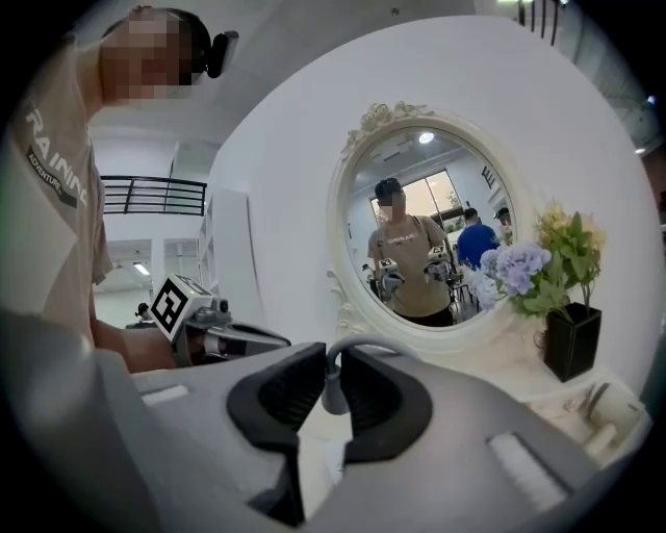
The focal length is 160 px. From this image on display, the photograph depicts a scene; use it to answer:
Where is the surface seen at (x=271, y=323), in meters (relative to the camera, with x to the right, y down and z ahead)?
(-0.398, 0.373, 0.929)

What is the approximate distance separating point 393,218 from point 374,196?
97 mm

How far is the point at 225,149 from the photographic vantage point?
1725mm

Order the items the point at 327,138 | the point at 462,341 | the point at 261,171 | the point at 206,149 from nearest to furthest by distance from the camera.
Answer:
the point at 462,341 → the point at 327,138 → the point at 261,171 → the point at 206,149

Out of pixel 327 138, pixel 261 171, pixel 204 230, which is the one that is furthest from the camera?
pixel 204 230

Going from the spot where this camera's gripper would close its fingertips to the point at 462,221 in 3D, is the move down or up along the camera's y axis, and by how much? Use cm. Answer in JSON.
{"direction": "up", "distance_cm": 16.1}

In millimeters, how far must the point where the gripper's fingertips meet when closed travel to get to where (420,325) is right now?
379

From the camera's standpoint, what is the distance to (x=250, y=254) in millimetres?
1020

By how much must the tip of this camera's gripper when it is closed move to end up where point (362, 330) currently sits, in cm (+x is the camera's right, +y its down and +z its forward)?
(9.8, 15.2, 35.8)

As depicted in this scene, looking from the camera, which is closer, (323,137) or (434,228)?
(434,228)

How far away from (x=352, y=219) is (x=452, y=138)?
38.4 cm

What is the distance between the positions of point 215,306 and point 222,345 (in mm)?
63

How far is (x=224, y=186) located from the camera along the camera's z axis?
5.182ft

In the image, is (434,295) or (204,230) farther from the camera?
(204,230)

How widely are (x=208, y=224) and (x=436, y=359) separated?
158.3 cm

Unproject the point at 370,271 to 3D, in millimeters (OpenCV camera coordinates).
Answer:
(113, 20, 468)

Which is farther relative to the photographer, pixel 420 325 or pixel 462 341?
pixel 420 325

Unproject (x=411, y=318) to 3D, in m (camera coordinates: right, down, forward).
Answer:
(0.214, 0.146, 0.394)

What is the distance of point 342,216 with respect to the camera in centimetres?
50.7

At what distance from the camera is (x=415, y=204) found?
388mm

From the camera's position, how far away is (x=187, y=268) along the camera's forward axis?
122.04 inches

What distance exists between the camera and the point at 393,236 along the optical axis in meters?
0.427

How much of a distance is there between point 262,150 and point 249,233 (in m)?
0.616

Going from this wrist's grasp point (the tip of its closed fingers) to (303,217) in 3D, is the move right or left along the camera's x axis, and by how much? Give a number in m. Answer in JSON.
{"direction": "left", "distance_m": 0.123}

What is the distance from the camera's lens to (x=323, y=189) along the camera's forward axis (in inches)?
22.38

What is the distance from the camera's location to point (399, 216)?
41.6 cm

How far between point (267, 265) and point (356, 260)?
611 mm
